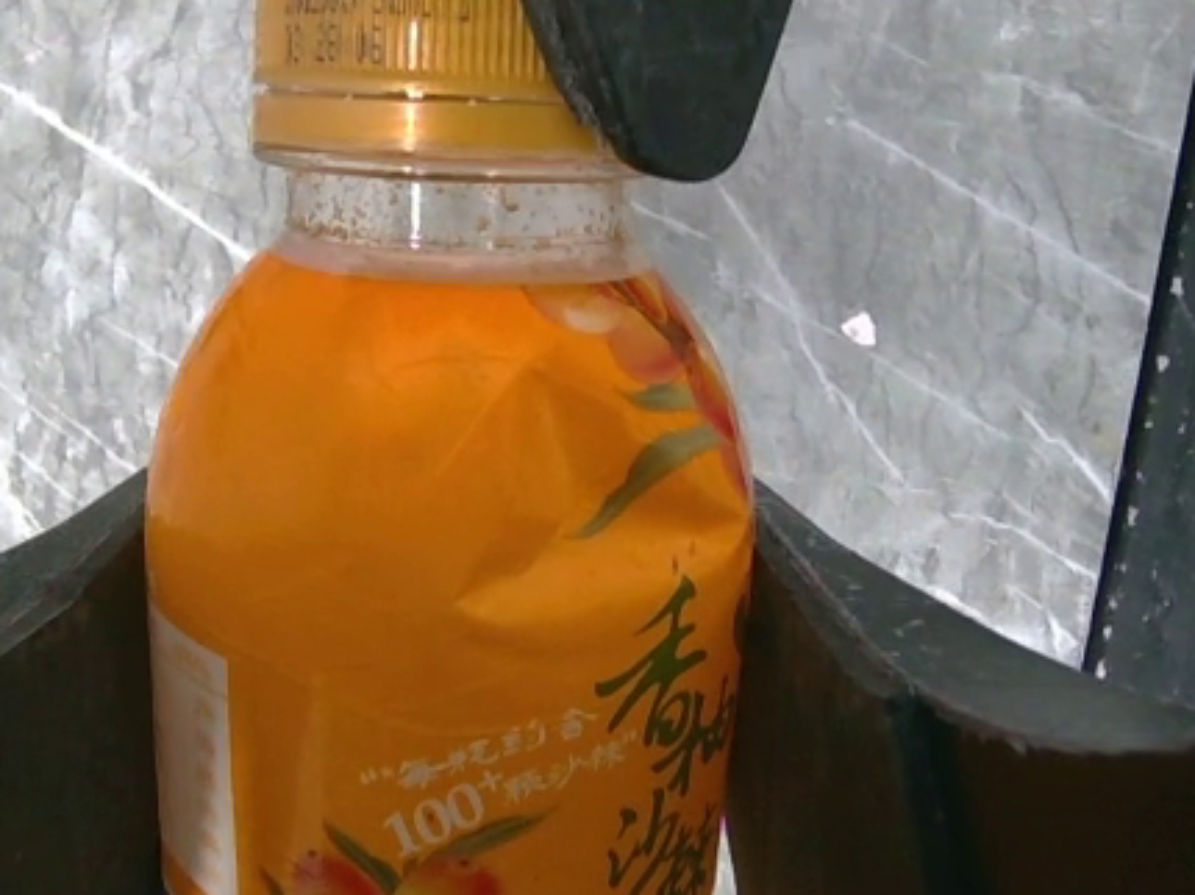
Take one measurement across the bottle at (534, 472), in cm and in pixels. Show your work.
Actual span ≈ 5.6 cm
Edge pixels: (151, 472), (746, 472)
Span in pixels = 746 - 151 = 595 px
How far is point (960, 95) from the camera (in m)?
0.30
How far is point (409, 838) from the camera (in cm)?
9.0
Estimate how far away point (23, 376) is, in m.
0.34
